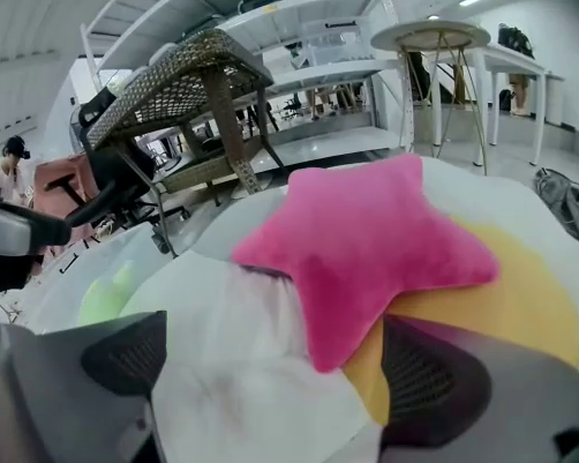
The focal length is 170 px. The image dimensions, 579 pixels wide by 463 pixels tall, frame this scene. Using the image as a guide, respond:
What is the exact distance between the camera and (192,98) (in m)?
0.590

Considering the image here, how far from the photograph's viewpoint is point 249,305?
269mm

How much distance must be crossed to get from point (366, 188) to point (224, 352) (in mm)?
301

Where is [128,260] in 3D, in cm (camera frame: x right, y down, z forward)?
(-36.6, 6.8, 29.9)

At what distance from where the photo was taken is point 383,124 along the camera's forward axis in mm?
1222

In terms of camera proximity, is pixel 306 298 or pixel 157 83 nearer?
pixel 306 298

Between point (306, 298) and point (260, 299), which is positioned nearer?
point (306, 298)

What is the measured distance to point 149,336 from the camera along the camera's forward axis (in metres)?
0.055

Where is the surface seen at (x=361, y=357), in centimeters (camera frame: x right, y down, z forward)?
(8.6, 14.4, 17.1)

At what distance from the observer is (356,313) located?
6.70 inches

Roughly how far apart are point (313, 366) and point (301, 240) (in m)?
0.162

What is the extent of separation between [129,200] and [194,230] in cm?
45.9

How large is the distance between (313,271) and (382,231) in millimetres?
89

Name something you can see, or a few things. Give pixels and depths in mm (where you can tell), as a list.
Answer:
- white pillow (241,398)
- star (358,247): 181 mm
- wicker table (185,88): 445 mm

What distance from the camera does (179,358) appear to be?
190mm

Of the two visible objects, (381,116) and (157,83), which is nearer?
(157,83)

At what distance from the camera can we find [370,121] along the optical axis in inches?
52.81

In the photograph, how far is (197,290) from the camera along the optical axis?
0.286 metres
